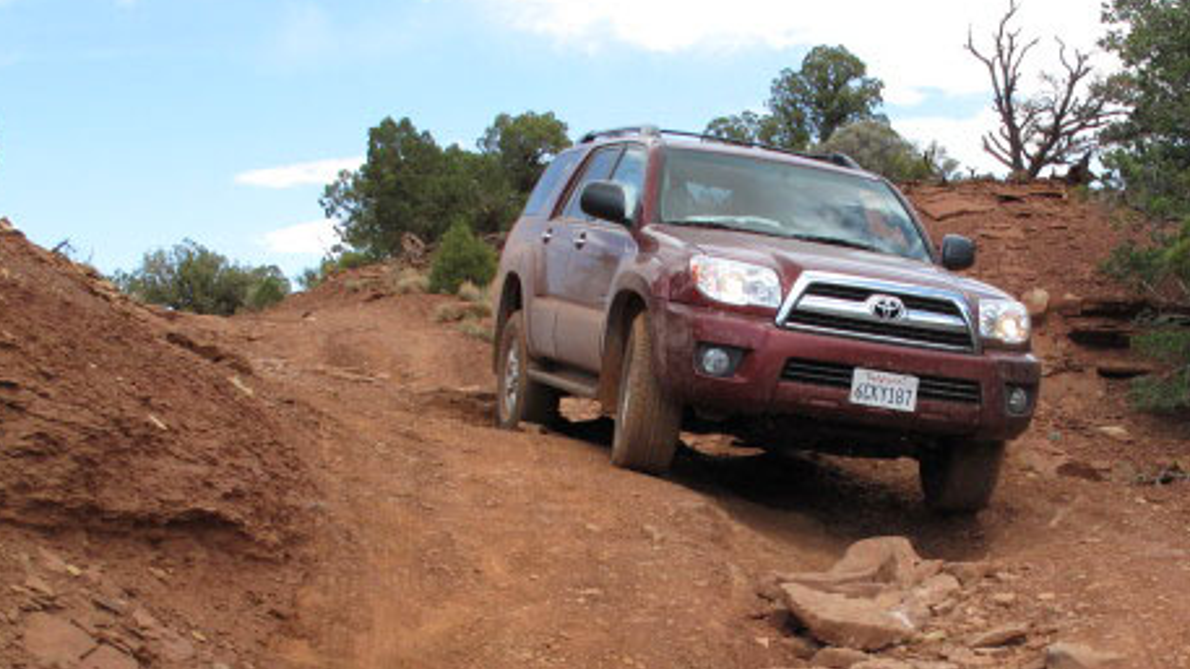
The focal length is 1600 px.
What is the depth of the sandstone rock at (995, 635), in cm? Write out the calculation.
Edge pixels: (968, 642), (1029, 632)
Real size ≈ 25.3 cm
Apparent size = √((1029 − 968)² + (642 − 632)²) = 62 px
Distance = focal length × real size / apparent size = 1600 × 25.3 / 62 = 652.9 cm
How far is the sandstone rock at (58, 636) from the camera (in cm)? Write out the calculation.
Edge pixels: (21, 642), (96, 643)
Real size ≈ 21.4 cm
Apparent size = √((96 − 21)² + (643 − 642)²) = 75 px
Distance = focal length × real size / apparent size = 1600 × 21.4 / 75 = 456.5 cm
